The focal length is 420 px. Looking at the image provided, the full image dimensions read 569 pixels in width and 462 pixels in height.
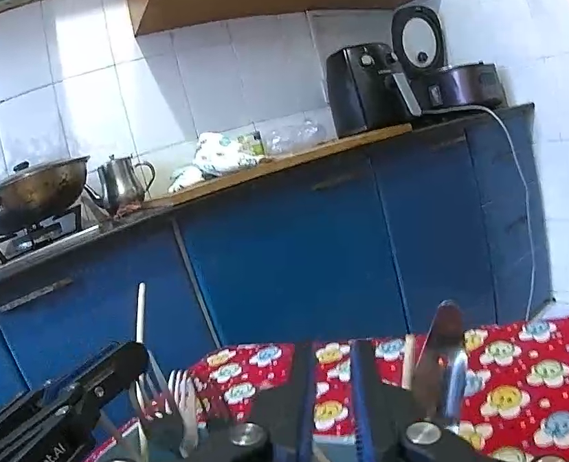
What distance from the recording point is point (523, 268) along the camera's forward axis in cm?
129.2

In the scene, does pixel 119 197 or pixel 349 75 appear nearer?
pixel 119 197

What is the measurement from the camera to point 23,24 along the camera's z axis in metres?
0.991

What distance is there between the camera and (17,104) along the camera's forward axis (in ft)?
3.325

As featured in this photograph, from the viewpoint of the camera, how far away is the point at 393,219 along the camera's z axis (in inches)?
39.14

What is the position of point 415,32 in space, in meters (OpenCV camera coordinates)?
(0.473, -0.752, 1.404)

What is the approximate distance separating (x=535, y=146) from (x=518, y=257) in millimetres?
410

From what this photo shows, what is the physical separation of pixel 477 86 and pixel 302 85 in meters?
0.603

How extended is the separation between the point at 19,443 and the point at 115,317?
0.621 m

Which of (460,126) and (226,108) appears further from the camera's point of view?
(226,108)

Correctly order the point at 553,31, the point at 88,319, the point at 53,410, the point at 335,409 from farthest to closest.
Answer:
the point at 553,31, the point at 88,319, the point at 335,409, the point at 53,410

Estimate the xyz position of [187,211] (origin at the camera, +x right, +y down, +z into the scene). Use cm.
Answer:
(-17.7, -3.6, 75.9)

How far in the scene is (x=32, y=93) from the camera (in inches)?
40.67

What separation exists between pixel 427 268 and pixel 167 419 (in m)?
0.948

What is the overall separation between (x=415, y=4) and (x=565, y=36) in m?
0.656

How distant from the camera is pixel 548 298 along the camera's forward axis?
4.604 feet

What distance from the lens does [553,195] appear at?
4.237ft

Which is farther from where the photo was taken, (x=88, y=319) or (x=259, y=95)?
(x=259, y=95)

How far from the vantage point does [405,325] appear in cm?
102.5

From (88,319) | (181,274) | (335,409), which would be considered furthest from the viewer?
(181,274)

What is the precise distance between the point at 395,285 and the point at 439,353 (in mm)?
883

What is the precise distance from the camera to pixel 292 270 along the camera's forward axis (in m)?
0.865

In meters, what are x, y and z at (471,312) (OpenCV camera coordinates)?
(0.558, 0.244, 1.164)
